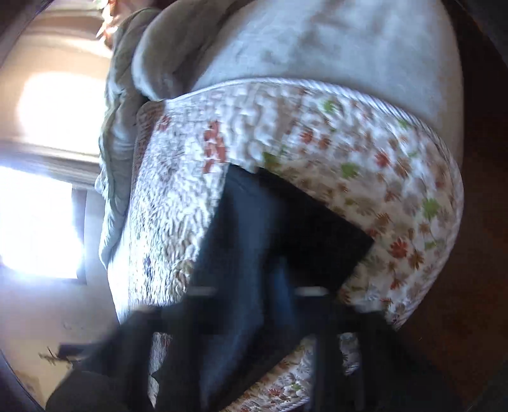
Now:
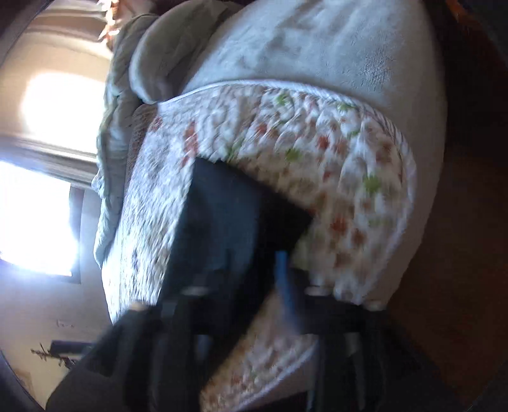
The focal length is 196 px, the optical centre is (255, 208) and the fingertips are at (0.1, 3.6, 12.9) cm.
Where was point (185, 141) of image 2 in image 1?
[206, 143]
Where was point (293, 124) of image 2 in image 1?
[346, 135]
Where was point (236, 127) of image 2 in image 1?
[275, 132]
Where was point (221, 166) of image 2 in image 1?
[262, 176]
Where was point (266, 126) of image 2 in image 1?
[312, 133]
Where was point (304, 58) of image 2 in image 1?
[347, 60]
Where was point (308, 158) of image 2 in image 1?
[367, 175]
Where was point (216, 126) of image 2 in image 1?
[249, 129]
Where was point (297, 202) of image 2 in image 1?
[357, 222]
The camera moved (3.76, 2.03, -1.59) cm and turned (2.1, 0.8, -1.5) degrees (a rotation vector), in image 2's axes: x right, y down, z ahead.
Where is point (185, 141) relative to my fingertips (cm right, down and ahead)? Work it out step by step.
Same point in image 1: (206, 143)
Lens distortion: too large to triangulate
Estimated depth ≈ 27.9 cm
Right of the camera ≈ -10.9 cm
Down from the camera ≈ -10.4 cm
From the fingertips = (right, down, depth) - fingertips = (-10.9, -10.4, 27.9) - (0.1, 3.6, 12.9) = (-11.0, -14.0, 15.0) cm
If I closed now, would that point be between the fingertips? no
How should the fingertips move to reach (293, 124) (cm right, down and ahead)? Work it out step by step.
Same point in image 1: (346, 135)
Lens distortion: too large to triangulate
Estimated depth ≈ 14.7 cm
Right of the camera ≈ 3.1 cm
Down from the camera ≈ -6.9 cm
From the fingertips = (right, down, depth) - fingertips = (3.1, -6.9, 14.7) - (0.1, 3.6, 12.9) = (3.0, -10.5, 1.8) cm
If I closed now, would that point be between the fingertips? no
